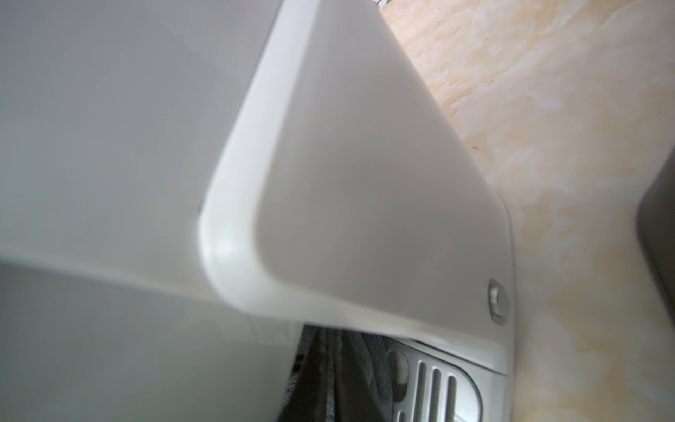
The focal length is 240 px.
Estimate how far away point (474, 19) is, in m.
0.258
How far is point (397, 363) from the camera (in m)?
0.164
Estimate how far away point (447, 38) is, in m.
0.277
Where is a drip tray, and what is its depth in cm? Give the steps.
Position in the image: (437, 394)
Endpoints: (392, 379), (471, 379)
Size in pixels = 471 − 392 = 79 px
Actual size ≈ 4.9 cm
Distance from the camera = focal length × actual size ÷ size in pixels = 240 × 4.9 ÷ 79 = 14.9 cm
